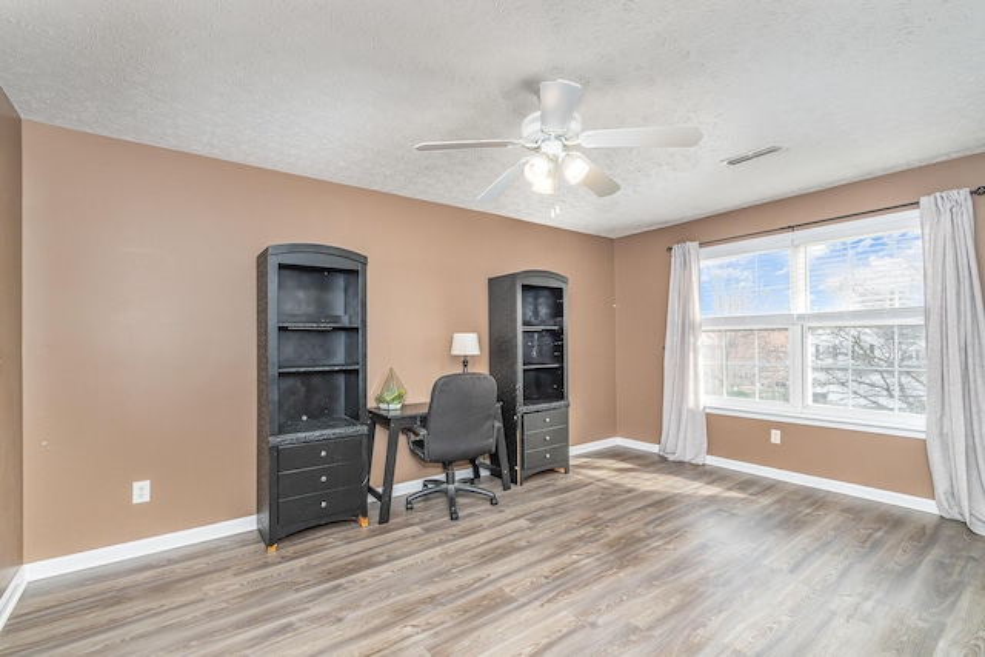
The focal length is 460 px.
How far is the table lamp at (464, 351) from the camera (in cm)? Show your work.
Opposite edges: (465, 332), (465, 372)
Real size: about 34.1 cm
Size in the image = 372 - 332 = 40 px
Distance = focal length * real size / size in the image = 460 * 34.1 / 40 = 392.1 cm
